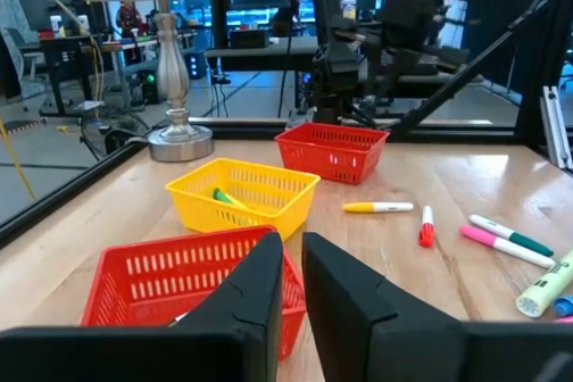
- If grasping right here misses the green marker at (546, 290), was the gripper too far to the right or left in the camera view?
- left
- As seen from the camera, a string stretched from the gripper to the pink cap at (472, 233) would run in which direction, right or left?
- right
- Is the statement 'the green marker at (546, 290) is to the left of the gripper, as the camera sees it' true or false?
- false
